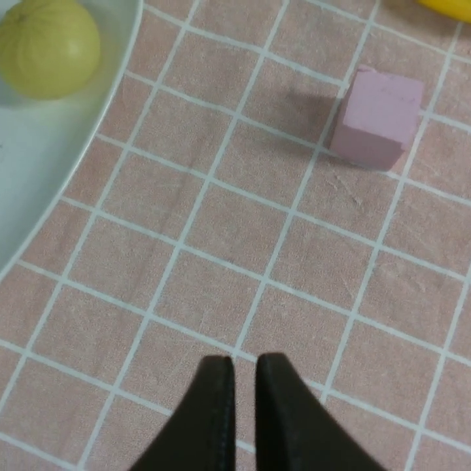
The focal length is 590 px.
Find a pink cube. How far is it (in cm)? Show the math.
Location: (375, 131)
Edges: (365, 167), (390, 74)
Span in the image = sqrt((390 - 365)^2 + (167 - 74)^2) = 96 px
Physical span: about 4.8 cm
Depth = focal length * physical span / span in the image = 590 * 4.8 / 96 = 29.5 cm
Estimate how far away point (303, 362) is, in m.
0.295
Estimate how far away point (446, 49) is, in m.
0.338
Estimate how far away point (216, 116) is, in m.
0.327
